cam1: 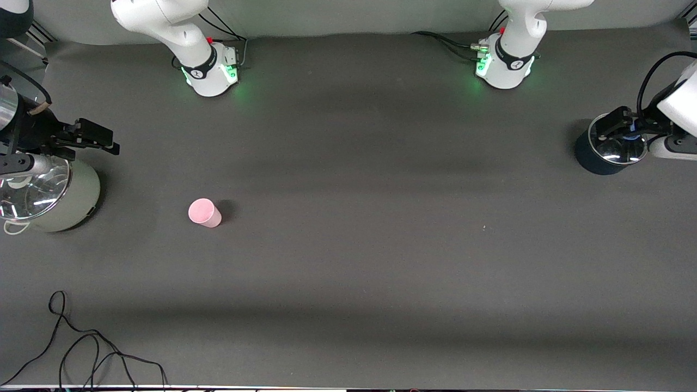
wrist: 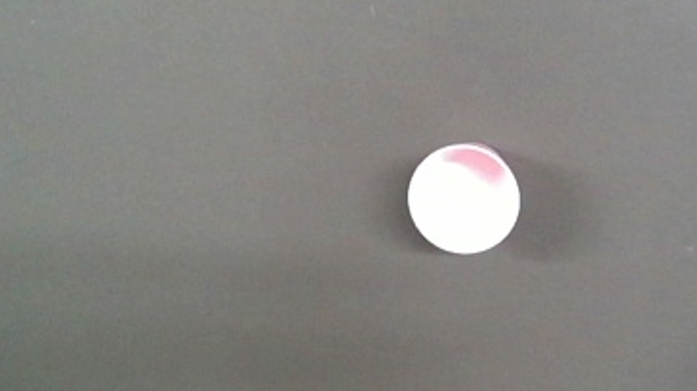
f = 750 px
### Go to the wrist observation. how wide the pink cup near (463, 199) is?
approximately 8.4 cm

